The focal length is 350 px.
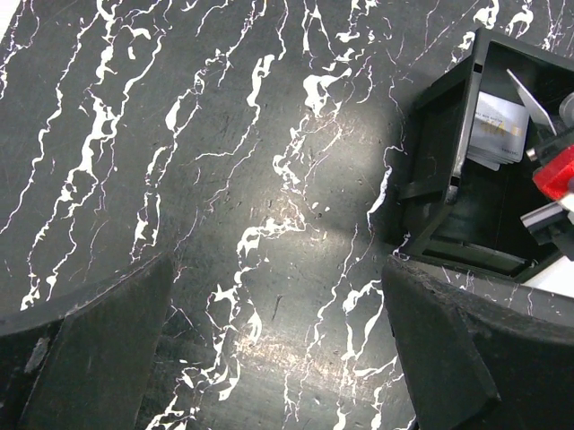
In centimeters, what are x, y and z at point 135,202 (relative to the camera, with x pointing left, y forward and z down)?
(12.1, 29.4, -1.3)

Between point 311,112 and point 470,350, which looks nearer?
point 470,350

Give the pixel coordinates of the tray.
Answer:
(439,170)

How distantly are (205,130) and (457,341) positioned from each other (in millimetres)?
268

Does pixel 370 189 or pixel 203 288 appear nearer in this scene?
pixel 203 288

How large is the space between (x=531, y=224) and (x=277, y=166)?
194 millimetres

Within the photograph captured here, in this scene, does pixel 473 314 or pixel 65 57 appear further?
pixel 65 57

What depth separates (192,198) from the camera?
0.986 ft

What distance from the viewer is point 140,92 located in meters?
0.300

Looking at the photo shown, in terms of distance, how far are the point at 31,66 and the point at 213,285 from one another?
236 mm

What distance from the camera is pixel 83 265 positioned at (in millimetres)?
285

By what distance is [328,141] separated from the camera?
0.322 metres

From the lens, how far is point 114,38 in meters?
0.299

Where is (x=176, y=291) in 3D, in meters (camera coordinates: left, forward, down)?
(0.087, 0.294, 0.062)

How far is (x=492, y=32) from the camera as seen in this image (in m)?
0.264

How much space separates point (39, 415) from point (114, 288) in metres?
0.035

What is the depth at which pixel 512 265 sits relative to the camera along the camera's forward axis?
29.7 centimetres

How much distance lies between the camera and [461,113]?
0.851ft
